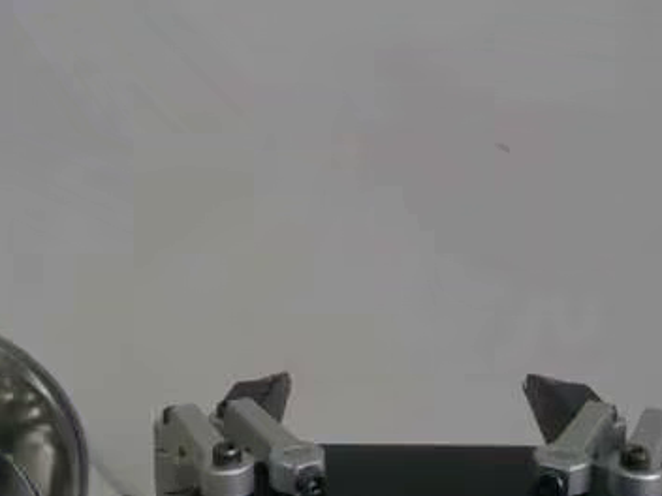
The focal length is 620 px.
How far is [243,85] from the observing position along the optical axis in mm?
508

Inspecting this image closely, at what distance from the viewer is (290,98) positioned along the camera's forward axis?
19.01 inches

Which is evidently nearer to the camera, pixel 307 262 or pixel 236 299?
pixel 307 262

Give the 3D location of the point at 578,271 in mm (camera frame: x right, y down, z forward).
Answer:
(156, 15, 376)

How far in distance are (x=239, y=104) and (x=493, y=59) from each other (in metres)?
0.216

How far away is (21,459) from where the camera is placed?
0.401m

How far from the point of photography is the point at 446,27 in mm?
409

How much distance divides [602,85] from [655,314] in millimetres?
142

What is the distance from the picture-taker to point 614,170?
359mm

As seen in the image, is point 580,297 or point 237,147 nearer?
point 580,297

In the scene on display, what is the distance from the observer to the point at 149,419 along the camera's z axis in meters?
0.610

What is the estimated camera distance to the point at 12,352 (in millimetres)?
409

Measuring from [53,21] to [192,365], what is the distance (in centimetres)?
37.6

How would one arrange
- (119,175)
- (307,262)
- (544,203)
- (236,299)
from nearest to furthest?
(544,203), (307,262), (236,299), (119,175)

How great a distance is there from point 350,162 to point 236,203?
0.383ft

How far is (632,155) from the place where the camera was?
35.2cm

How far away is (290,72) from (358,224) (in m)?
0.131

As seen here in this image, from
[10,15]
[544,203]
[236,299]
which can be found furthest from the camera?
[10,15]

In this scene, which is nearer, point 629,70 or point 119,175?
point 629,70

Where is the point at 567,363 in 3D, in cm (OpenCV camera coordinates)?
(15.2, 7.4, 38.6)

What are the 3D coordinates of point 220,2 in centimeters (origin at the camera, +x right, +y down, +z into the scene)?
(-8.9, -20.2, 51.1)

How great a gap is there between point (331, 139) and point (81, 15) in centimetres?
31.6

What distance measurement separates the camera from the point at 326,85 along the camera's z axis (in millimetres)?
464
